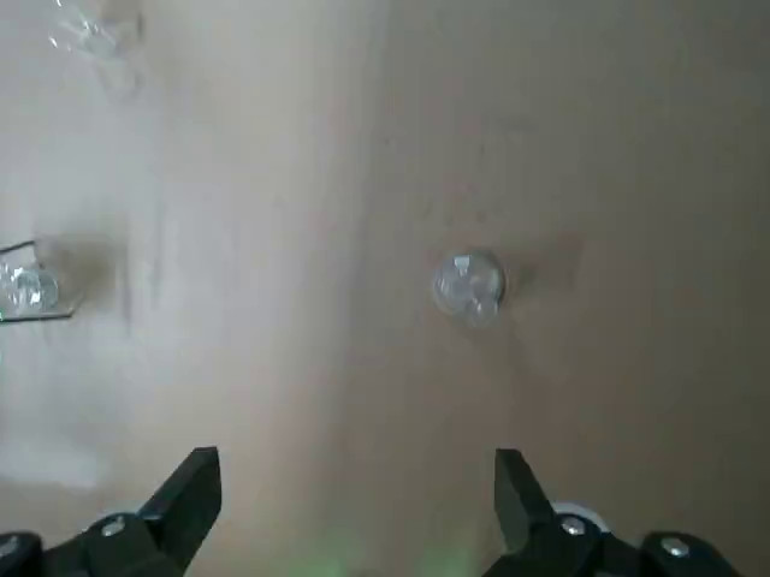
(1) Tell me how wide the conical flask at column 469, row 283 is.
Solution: 0.09 meters
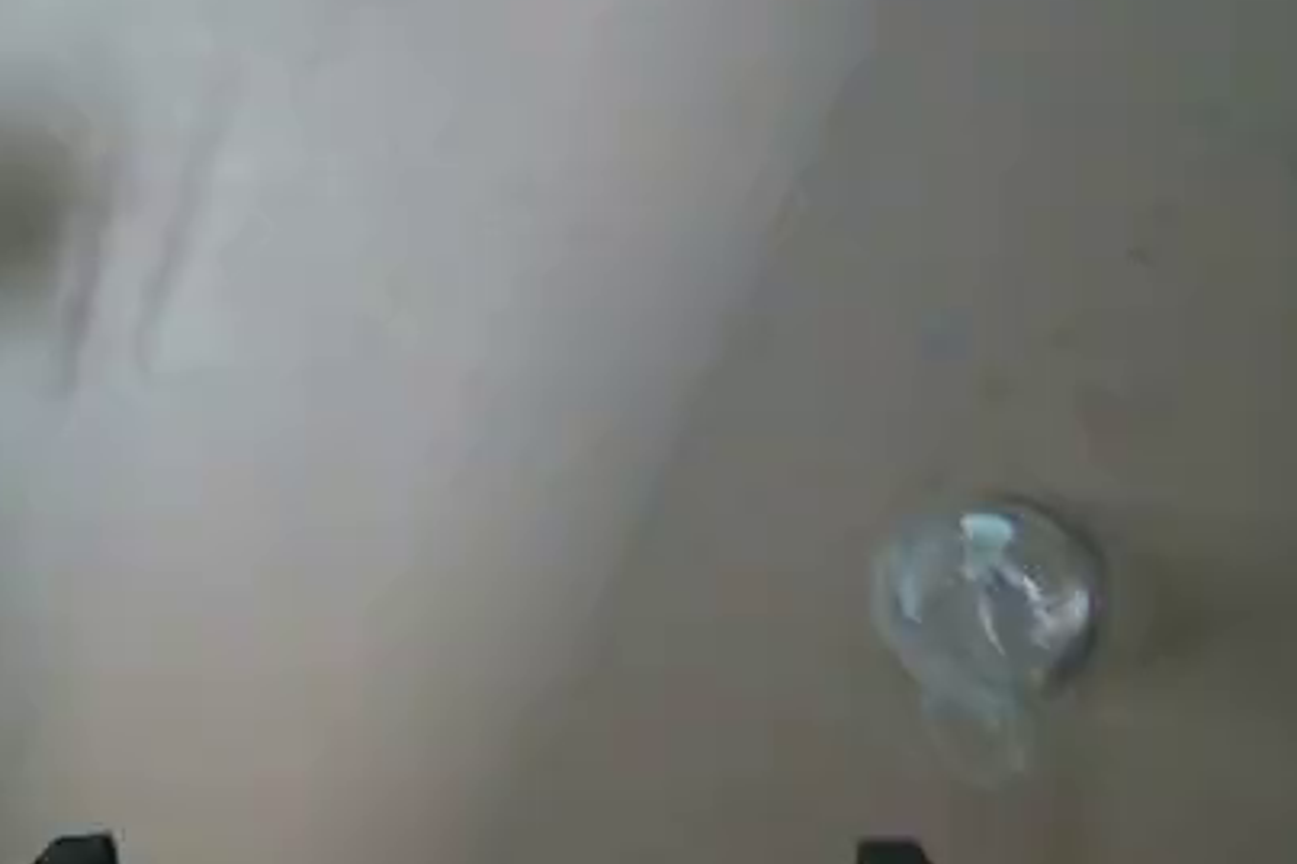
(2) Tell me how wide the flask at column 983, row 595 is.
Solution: 0.09 meters
